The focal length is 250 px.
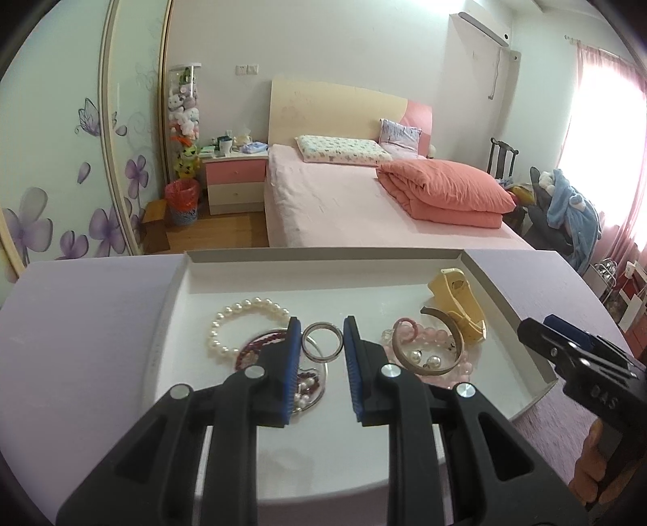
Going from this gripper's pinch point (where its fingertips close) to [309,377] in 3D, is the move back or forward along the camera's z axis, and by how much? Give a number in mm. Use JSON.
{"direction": "forward", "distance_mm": 37}

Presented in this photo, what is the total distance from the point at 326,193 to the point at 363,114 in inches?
44.12

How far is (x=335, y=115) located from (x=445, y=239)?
4.544 ft

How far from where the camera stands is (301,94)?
5.205 feet

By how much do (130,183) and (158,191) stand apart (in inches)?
18.98

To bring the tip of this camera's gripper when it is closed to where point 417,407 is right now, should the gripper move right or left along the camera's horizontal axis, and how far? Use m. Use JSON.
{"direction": "right", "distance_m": 0.026}

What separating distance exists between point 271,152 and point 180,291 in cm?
168.8

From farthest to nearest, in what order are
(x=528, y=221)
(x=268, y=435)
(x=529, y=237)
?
(x=528, y=221) → (x=529, y=237) → (x=268, y=435)

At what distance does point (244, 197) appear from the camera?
5.647 feet

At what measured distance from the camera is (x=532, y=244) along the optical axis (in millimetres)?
1524

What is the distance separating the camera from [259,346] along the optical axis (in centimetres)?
17.5

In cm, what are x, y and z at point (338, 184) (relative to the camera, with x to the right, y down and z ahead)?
(8.5, -43.2, 130.1)

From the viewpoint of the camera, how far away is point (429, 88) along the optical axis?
69.01 inches

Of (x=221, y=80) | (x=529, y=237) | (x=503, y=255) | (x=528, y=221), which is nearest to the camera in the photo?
(x=503, y=255)

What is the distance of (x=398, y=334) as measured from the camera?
196mm

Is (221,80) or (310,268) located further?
(221,80)

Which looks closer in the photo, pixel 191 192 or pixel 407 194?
pixel 407 194

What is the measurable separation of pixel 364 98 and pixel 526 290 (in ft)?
6.541

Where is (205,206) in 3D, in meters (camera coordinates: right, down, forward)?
(-0.941, -0.460, 1.801)

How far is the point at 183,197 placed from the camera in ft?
4.794

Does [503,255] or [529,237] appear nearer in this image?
[503,255]

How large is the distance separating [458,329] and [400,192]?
1168 millimetres

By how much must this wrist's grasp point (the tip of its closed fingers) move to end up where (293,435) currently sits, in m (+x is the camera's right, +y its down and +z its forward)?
(-0.019, 0.077, 0.004)

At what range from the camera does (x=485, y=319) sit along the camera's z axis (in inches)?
9.30

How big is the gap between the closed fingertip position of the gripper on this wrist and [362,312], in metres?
0.106

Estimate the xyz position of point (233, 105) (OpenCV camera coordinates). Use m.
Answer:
(-0.694, -1.234, 1.552)

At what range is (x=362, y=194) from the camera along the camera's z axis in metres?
1.243
